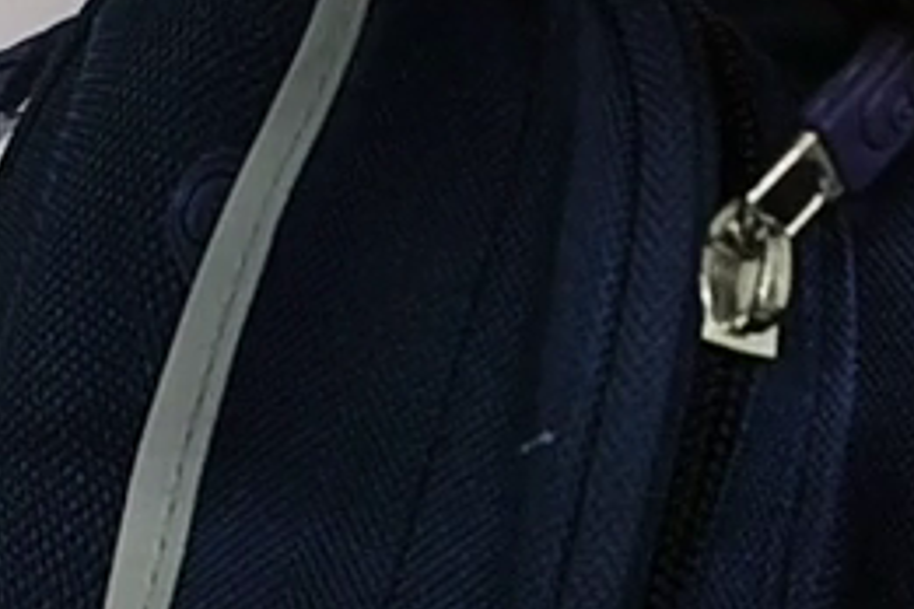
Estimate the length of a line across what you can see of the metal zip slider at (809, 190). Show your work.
Physical span ≈ 3.0 cm
Opposite edges: (708, 342), (912, 37)
Span in pixels = sqrt((912 - 708)^2 + (342 - 37)^2) = 367 px
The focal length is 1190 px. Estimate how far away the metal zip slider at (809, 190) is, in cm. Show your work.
Depth = focal length * physical span / span in pixels = 1190 * 3.0 / 367 = 9.7 cm
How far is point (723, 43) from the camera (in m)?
0.10
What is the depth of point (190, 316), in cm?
11.5
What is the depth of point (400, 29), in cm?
11.8
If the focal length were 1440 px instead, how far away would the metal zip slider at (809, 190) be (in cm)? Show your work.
Depth = focal length * physical span / span in pixels = 1440 * 3.0 / 367 = 11.8 cm
